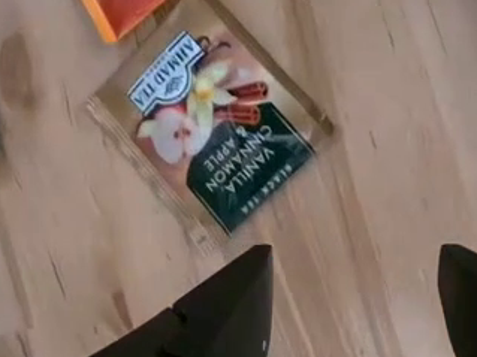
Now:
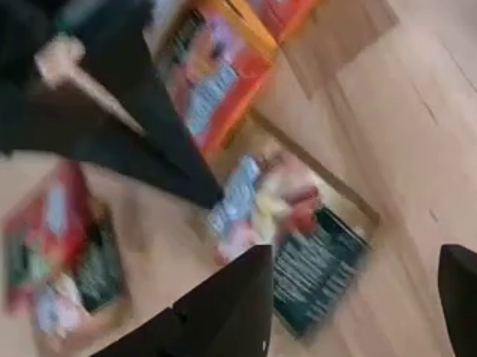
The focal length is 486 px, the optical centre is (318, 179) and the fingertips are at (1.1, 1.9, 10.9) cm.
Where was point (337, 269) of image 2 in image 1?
[280, 170]
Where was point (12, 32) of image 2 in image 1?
out of view
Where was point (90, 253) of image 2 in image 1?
out of view
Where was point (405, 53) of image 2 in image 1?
out of view
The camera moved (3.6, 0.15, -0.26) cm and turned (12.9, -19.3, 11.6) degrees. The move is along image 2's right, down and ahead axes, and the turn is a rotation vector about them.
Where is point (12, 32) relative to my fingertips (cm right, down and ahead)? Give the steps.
In image 1: out of view, so can't triangulate
Estimated depth ≈ 13.8 cm
Right of the camera = (x − centre x) × depth / focal length = (12 − 318) × 13.8 / 486 = -8.7 cm
Down from the camera = (y − centre y) × depth / focal length = (32 − 179) × 13.8 / 486 = -4.2 cm
From the fingertips = (right, down, depth) − fingertips = (-8.7, -4.2, 13.8) − (1.1, 1.9, 10.9) = (-9.8, -6.1, 2.9) cm
Is that point where the fingertips would close? no
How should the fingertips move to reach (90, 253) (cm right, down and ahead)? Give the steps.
In image 1: out of view, so can't triangulate
Estimated depth ≈ 23.8 cm
Right of the camera ≈ -11.3 cm
Down from the camera ≈ 3.7 cm
From the fingertips = (right, down, depth) − fingertips = (-11.3, 3.7, 23.8) − (1.1, 1.9, 10.9) = (-12.4, 1.8, 12.9) cm
Is that point where the fingertips would close? no
